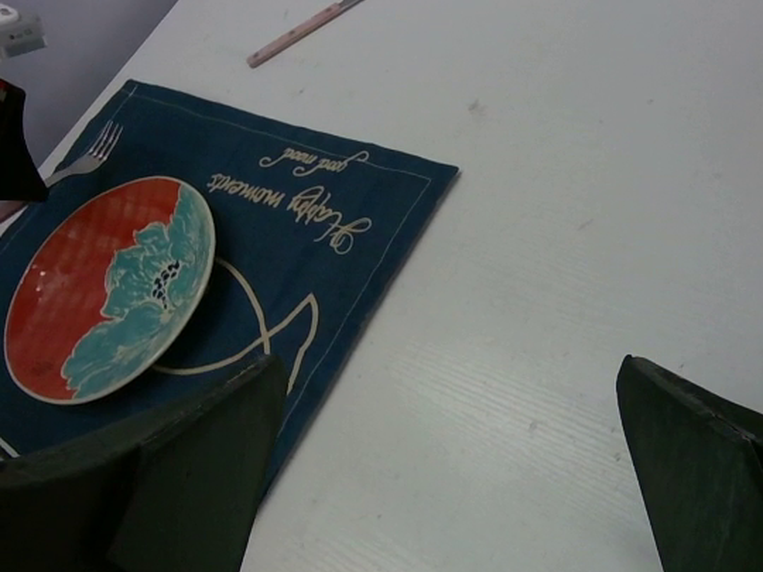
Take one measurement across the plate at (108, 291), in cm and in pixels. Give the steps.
Physical size ≈ 21.2 cm
Edges: (38, 398), (181, 183)
Size in pixels = √((181 - 38)² + (398 - 183)²) = 258 px
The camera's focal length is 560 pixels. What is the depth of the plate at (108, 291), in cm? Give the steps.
Depth = focal length × physical size / size in pixels = 560 × 21.2 / 258 = 46.0 cm
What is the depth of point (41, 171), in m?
0.624
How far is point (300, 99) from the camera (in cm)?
54.6
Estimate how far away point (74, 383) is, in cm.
44.3
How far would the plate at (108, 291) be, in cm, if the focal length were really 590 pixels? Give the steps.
Depth = focal length × physical size / size in pixels = 590 × 21.2 / 258 = 48.5 cm
